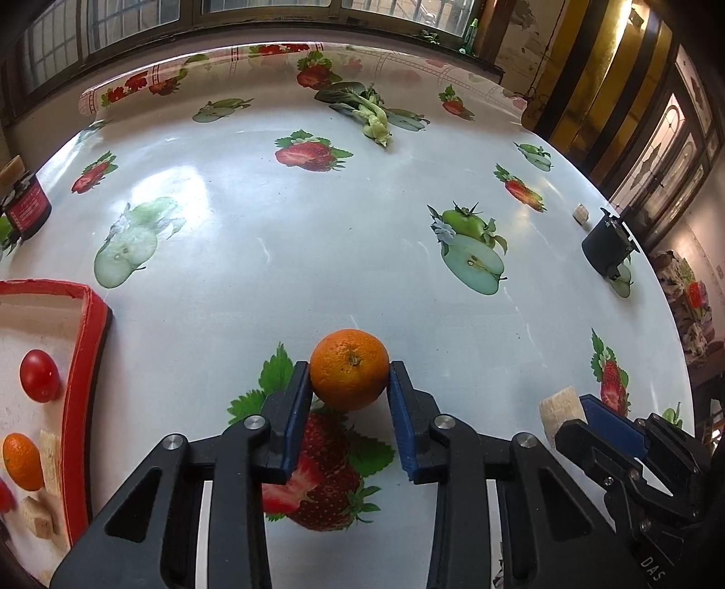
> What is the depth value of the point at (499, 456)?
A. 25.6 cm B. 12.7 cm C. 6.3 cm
C
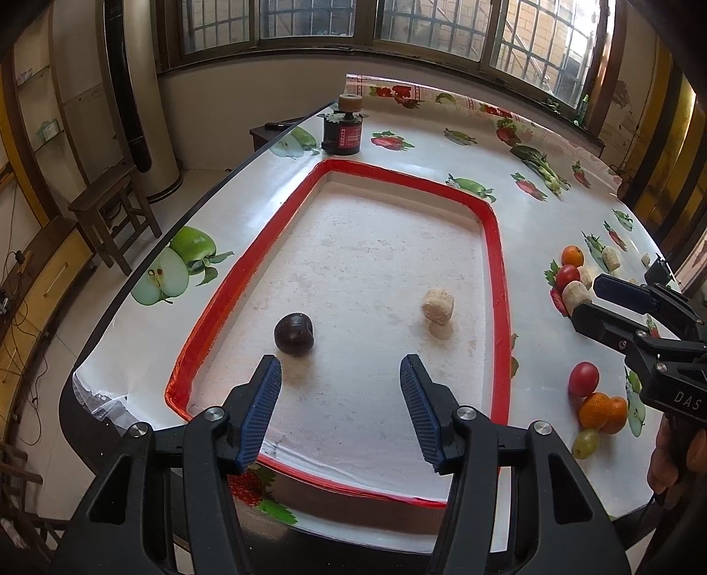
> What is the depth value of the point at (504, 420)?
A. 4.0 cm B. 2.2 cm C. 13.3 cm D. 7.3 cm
C
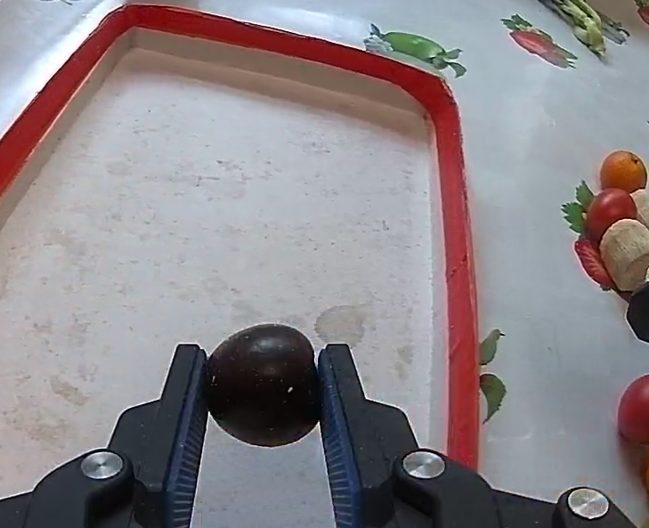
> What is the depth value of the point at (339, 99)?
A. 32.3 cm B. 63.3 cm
A
